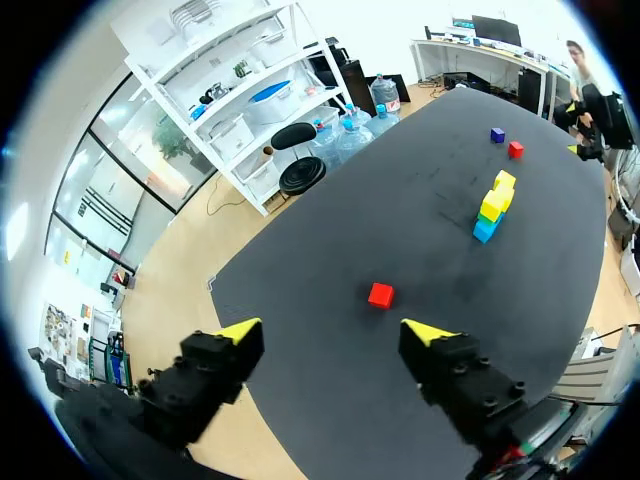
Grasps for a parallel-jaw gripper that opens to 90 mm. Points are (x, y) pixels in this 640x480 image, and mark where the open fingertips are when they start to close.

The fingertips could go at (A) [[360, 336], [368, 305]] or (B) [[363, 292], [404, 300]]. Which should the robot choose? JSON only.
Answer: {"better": "B", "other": "finger_hits_object"}

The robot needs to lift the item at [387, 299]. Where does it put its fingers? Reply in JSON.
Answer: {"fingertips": [[367, 294], [398, 302]]}

